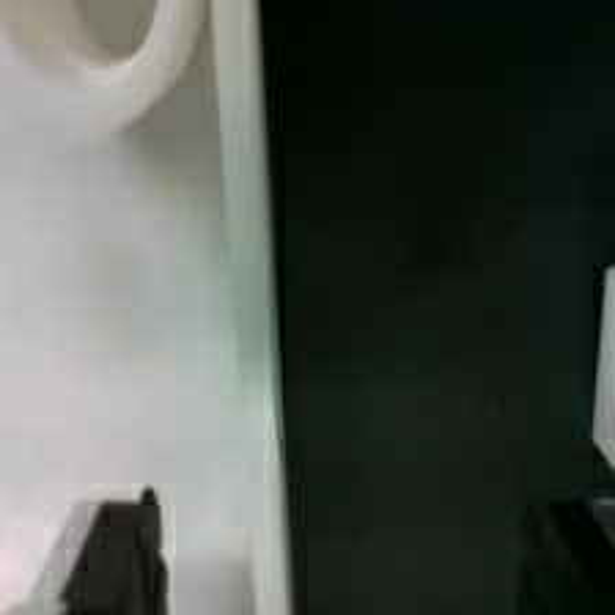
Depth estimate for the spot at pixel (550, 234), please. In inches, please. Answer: 4.5 in
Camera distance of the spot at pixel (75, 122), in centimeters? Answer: 9.7 cm
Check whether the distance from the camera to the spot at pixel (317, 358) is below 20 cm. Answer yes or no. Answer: yes
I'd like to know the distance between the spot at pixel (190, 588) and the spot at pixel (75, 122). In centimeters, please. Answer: 7.7 cm
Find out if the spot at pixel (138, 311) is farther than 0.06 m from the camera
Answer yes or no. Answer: yes
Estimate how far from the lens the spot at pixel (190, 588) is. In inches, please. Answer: 5.0 in
